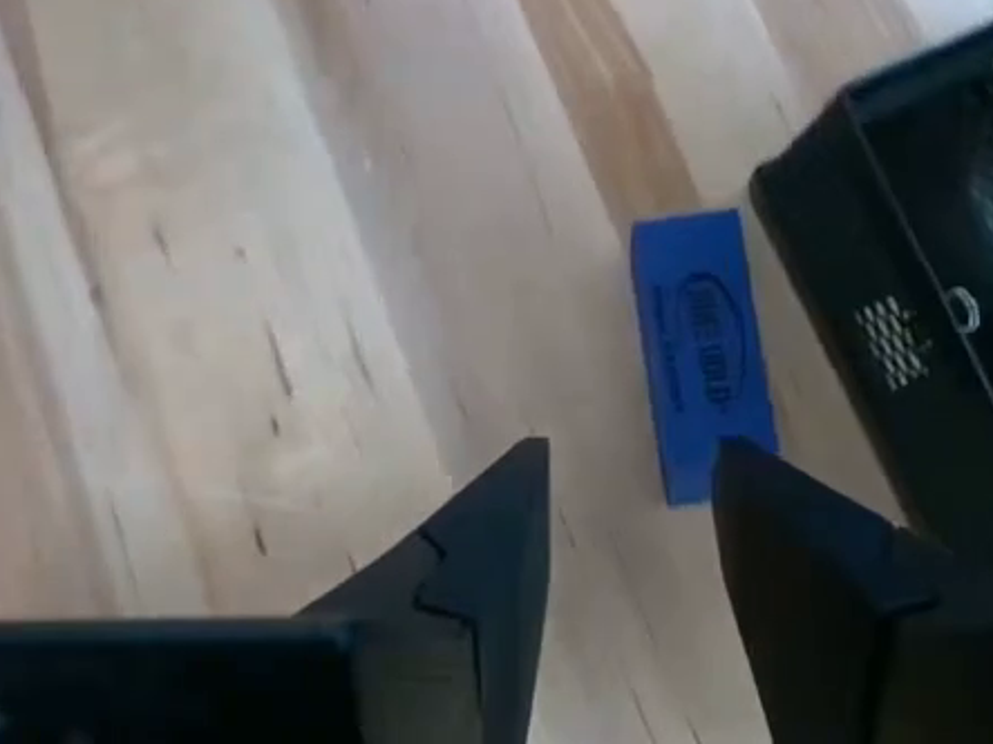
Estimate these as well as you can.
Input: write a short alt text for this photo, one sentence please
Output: a dark two-fingered gripper reaches toward a small blue block on a wooden surface, next to a black object.
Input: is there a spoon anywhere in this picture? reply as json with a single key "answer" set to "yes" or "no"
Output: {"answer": "no"}
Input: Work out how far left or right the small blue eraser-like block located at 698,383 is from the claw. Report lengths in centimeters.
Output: right: 1.1 centimetres
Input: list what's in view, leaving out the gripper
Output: blue block, black object, wooden surface
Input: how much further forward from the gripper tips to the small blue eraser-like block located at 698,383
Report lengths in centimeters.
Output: 1.6 centimetres
